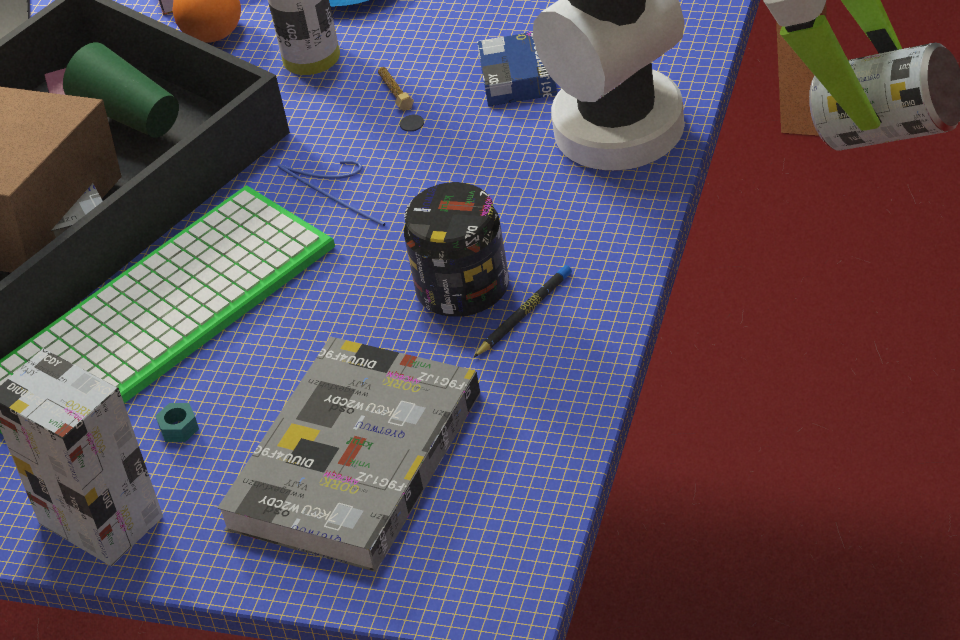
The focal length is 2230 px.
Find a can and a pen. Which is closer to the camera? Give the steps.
Can: pixel (896, 97), depth ~ 181.6 cm
Pen: pixel (524, 309), depth ~ 203.2 cm
Compare the depths: 181.6 < 203.2
Closer to the camera: can
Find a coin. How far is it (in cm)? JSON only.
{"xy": [411, 123], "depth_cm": 225.7}
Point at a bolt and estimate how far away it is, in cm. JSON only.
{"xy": [396, 90], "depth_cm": 228.2}
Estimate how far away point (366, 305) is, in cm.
207.6
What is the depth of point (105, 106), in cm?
225.7
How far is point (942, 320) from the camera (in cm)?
325.5
